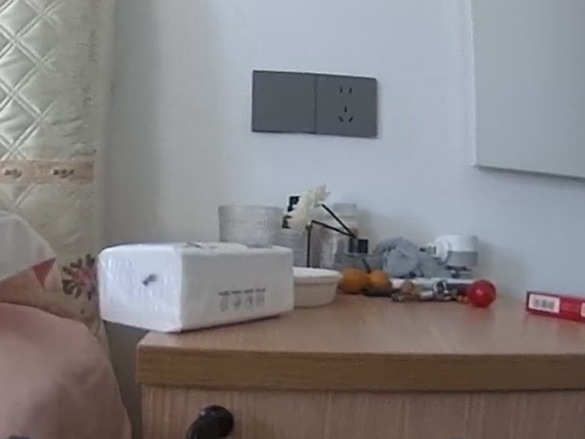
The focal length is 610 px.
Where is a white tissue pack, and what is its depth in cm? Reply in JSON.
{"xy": [154, 287], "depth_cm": 41.6}
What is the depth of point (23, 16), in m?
0.638
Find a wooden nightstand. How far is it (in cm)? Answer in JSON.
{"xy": [342, 399], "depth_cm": 37.6}
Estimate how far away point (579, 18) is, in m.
0.751
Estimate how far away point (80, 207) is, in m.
0.679
